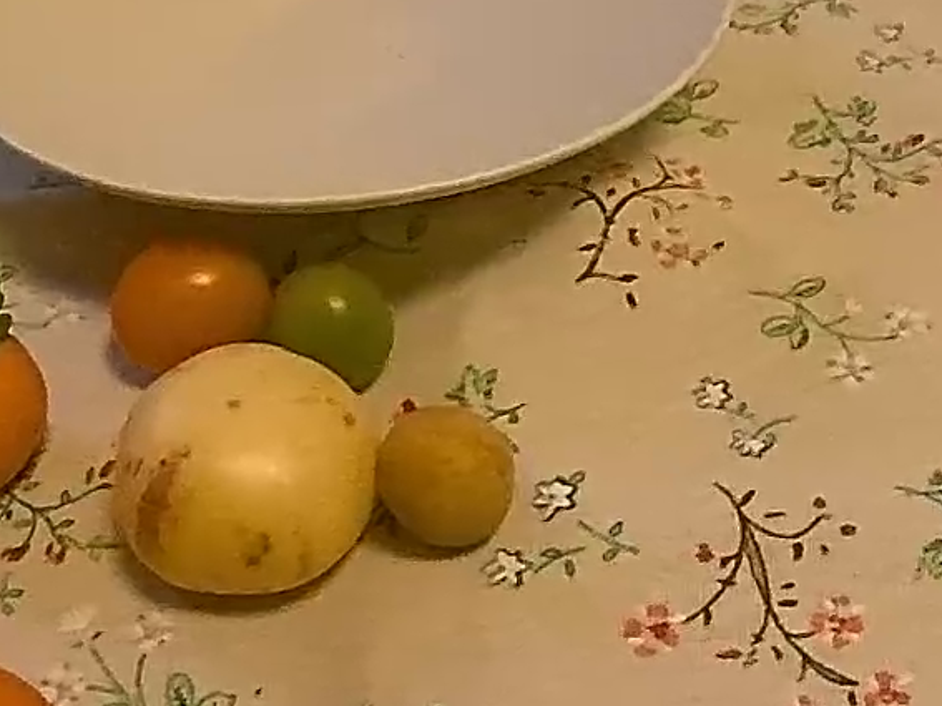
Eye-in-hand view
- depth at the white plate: 34.6 cm
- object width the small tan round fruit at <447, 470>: 2.5 cm
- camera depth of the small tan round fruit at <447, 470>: 22.5 cm
